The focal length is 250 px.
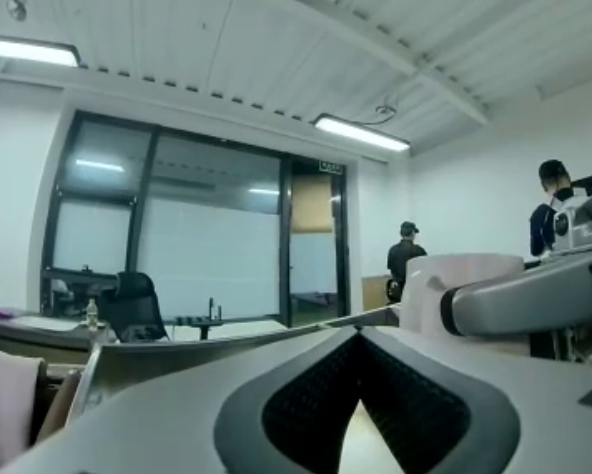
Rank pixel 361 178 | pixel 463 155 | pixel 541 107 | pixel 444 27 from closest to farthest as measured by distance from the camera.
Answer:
pixel 444 27 < pixel 541 107 < pixel 463 155 < pixel 361 178

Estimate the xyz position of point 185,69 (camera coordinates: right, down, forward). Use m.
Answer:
(-1.175, -1.586, 2.167)

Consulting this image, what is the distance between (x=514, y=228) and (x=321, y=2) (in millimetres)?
2723

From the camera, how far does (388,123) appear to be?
9.280 feet

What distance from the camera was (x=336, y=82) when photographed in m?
2.219

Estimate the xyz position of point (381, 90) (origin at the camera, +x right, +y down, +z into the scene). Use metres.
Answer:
(0.834, -1.532, 2.230)

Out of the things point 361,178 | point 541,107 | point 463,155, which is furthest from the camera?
point 361,178

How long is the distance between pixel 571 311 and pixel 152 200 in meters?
3.158

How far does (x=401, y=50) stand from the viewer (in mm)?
1581

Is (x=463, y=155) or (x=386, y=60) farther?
(x=463, y=155)

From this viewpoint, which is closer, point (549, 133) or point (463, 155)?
point (549, 133)

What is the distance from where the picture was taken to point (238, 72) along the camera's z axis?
2.206m

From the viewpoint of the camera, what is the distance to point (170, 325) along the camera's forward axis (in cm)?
259.4

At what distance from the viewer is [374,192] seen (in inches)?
135.75

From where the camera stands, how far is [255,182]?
3180 mm

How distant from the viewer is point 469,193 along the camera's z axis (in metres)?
2.438

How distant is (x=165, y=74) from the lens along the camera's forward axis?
7.323ft

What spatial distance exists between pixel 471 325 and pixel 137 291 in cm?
200.1

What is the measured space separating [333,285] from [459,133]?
262.0cm

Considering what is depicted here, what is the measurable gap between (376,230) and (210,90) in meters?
2.709

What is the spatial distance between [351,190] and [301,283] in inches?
57.47

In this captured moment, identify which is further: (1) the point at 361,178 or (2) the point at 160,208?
(1) the point at 361,178

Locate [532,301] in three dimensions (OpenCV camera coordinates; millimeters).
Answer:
(106, 35, 83)
